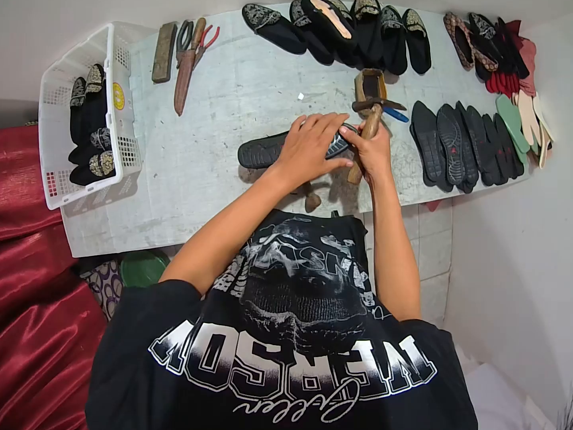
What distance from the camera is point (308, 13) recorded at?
509mm

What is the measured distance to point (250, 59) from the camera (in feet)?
1.932

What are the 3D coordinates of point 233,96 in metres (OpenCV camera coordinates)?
(-0.150, -0.324, 0.610)

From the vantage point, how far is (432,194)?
0.675m

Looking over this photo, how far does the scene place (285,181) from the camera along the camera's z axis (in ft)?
1.335

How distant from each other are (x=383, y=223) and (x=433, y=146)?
1.336ft

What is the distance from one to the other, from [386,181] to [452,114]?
1.570 feet

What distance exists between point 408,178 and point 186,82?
713 mm

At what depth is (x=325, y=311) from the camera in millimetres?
290

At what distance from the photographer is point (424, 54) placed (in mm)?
574

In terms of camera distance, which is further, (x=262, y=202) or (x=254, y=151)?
(x=254, y=151)

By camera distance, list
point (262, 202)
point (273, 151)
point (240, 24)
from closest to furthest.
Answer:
point (262, 202) → point (273, 151) → point (240, 24)

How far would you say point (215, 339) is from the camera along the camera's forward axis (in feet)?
0.699

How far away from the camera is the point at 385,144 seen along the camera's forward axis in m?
0.413

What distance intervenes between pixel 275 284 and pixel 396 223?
235 millimetres

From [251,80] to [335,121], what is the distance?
0.331 m

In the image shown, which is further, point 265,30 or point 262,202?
point 265,30

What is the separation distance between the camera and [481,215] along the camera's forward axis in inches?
58.40

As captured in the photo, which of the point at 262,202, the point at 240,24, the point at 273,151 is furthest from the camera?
the point at 240,24

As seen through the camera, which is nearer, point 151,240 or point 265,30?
point 265,30

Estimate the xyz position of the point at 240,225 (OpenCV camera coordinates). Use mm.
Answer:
(-74, 17, 389)

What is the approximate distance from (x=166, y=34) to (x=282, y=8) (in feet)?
1.191

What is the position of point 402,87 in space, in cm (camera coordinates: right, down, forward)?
(35.2, -38.7, 61.2)
